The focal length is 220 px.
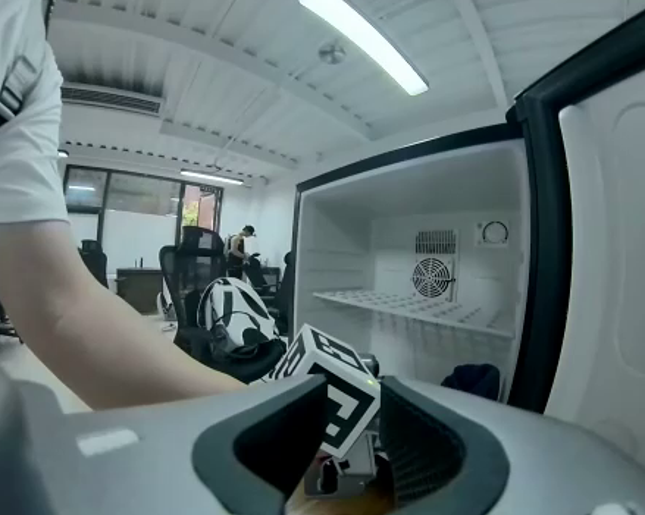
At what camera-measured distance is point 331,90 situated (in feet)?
7.122

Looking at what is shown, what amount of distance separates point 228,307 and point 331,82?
2379 millimetres

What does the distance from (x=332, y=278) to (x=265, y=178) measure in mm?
4744

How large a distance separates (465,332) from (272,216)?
436.6 cm

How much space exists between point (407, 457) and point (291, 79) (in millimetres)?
2770

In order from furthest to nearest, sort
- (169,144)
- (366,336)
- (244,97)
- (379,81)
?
1. (169,144)
2. (244,97)
3. (379,81)
4. (366,336)

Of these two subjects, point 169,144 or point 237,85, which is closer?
point 237,85

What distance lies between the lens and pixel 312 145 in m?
3.497

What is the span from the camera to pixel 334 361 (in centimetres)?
14.4

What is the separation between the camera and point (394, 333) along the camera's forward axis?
48.2 centimetres

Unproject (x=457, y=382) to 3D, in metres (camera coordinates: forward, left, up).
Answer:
(0.194, -0.145, -0.138)

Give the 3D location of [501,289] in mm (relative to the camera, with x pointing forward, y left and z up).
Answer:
(306, -308, -54)

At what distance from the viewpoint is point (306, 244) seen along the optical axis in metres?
0.438

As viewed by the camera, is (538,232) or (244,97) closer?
(538,232)

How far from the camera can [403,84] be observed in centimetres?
144.3

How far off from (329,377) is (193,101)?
3.475m

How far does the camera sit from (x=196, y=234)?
1294 mm

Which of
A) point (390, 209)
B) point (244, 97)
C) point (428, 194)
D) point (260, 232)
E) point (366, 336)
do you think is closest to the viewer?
point (428, 194)

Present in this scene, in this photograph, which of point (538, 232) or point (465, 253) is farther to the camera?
point (465, 253)

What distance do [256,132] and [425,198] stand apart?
358.3cm

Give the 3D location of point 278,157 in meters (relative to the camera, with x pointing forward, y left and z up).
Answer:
(3.900, 0.830, 1.818)

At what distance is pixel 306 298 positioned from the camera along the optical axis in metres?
0.439

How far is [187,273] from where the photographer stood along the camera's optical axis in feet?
3.916
